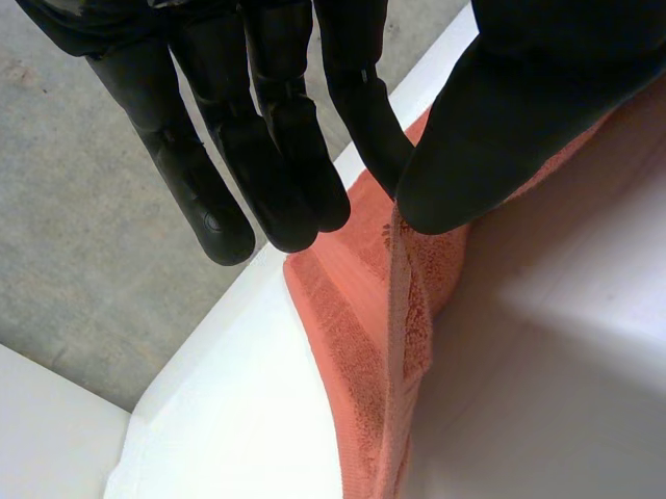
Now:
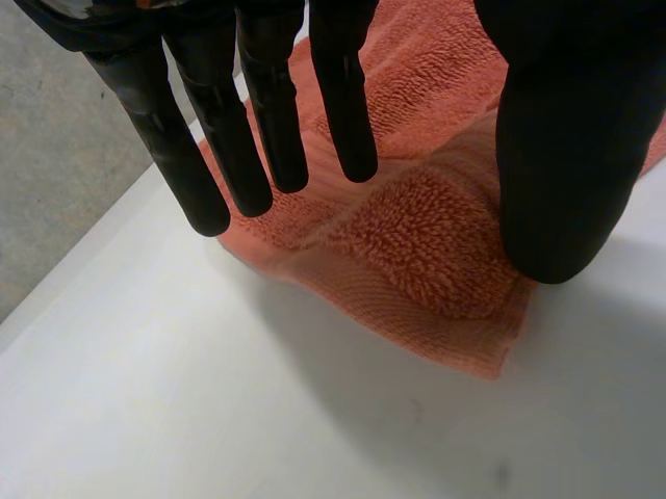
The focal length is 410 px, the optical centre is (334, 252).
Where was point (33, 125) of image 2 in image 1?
[172, 230]
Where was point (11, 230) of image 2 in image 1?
[155, 312]
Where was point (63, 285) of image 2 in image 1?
[195, 361]
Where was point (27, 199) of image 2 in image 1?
[166, 287]
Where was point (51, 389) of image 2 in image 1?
[198, 455]
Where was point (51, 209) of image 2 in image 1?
[183, 294]
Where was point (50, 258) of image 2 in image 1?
[181, 334]
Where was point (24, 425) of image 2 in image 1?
[181, 483]
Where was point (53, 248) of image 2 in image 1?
[184, 326]
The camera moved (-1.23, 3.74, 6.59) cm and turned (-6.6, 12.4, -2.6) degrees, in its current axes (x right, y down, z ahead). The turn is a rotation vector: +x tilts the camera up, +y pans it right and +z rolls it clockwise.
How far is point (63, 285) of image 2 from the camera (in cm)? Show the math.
Match in image 1: (195, 361)
Lens distortion: small
With the camera's turn undone = (195, 361) rotated by (6.6, -12.4, 2.6) degrees = (87, 311)
Disparity in y = 311 - 285 = 26 px
Pixels from centre = 311 - 252 = 59 px
Depth = (focal length · move down - pixels from centre · move ahead) / disparity = (410 · 3.74 - 59 · 6.59) / 26 = (1533.4 - 388.81) / 26 = 1144.59 / 26 = 44.0 cm
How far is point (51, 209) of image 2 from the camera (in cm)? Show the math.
Match in image 1: (183, 294)
Lens distortion: small
With the camera's turn undone = (183, 294) rotated by (6.6, -12.4, 2.6) degrees = (72, 239)
Disparity in y = 239 - 209 = 30 px
Pixels from centre = 239 - 252 = -13 px
Depth = (focal length · move down - pixels from centre · move ahead) / disparity = (410 · 3.74 - (-13) · 6.59) / 30 = (1533.4 - (-85.67)) / 30 = 1619.07 / 30 = 54.0 cm
